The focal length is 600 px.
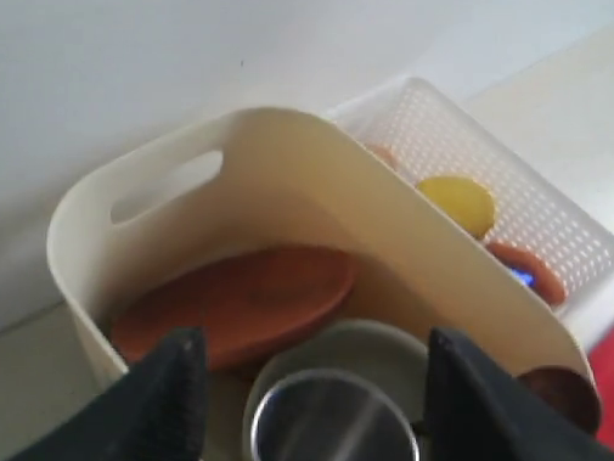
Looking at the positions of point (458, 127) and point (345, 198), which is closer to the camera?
point (345, 198)

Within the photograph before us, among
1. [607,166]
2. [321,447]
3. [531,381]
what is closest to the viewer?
[531,381]

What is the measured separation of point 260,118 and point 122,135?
80 millimetres

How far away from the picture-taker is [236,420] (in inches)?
15.09

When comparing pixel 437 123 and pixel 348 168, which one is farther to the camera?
pixel 437 123

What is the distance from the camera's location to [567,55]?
73.1 cm

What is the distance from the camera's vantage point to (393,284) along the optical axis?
37.3cm

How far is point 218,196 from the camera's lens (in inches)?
15.14

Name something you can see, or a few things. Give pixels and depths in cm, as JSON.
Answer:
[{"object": "bowl", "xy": [384, 346], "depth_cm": 34.3}, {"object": "cup", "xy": [336, 459], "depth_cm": 33.3}, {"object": "plate", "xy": [234, 299], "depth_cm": 36.1}]

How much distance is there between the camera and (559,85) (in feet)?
2.254

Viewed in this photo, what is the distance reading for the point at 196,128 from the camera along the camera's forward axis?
323 millimetres

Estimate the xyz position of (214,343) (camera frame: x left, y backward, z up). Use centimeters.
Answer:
(5.0, -32.7, -6.1)

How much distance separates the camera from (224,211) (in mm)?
398

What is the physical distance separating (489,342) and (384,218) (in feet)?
0.301

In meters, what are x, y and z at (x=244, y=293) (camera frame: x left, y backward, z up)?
(0.038, -0.366, -0.038)

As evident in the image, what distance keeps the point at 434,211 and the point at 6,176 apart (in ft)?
0.711

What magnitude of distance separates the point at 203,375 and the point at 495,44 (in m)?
0.535

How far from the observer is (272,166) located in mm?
384
